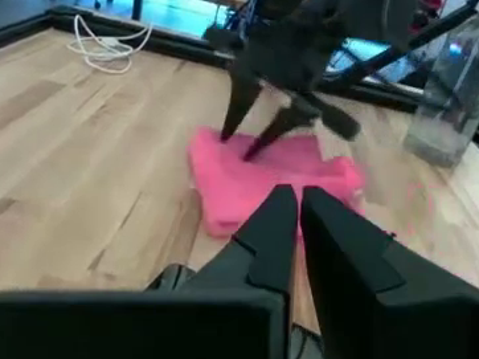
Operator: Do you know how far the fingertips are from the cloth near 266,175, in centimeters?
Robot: About 32.8 cm
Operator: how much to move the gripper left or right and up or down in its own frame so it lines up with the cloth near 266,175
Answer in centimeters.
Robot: Left by 0.7 cm / down by 13.2 cm
